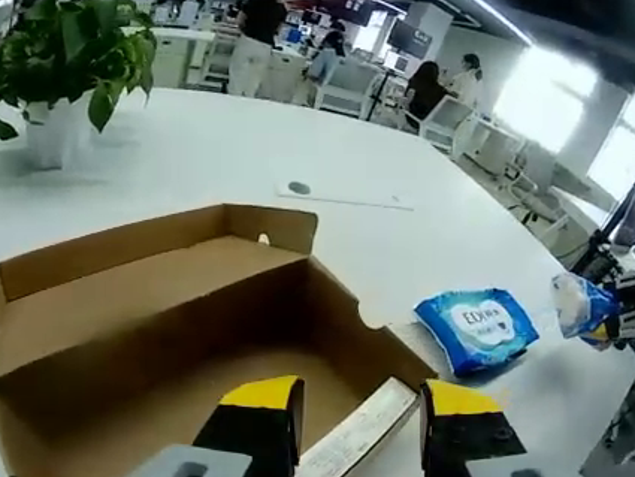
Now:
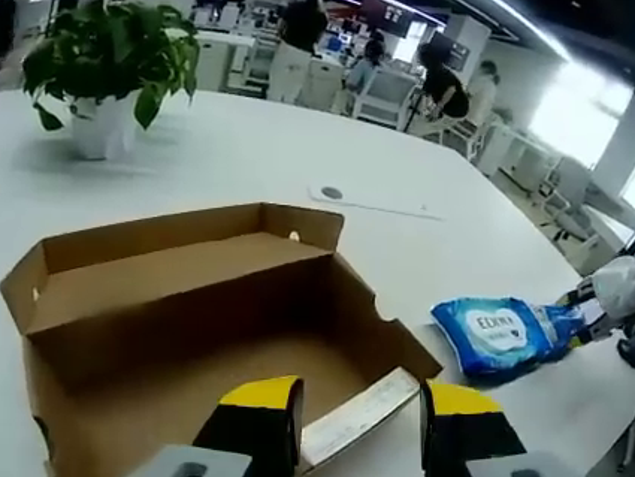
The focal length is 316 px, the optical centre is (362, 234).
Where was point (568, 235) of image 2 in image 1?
[537, 217]
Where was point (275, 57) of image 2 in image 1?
[235, 51]
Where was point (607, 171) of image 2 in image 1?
[572, 152]
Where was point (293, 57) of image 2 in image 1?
[253, 50]
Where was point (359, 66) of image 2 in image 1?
[320, 57]
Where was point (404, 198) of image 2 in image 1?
[374, 189]
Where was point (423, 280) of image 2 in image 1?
[402, 275]
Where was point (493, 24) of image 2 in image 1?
[455, 11]
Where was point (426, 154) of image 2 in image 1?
[394, 144]
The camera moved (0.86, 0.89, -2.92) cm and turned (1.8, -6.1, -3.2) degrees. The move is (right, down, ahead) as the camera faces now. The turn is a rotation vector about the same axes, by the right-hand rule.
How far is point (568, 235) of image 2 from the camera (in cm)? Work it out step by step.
In image 1: (537, 217)
Lens distortion: too large to triangulate
Depth by eye ~ 243.4 cm
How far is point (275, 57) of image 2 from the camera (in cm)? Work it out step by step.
In image 1: (235, 51)
Lens distortion: too large to triangulate
Depth by eye ~ 239.2 cm
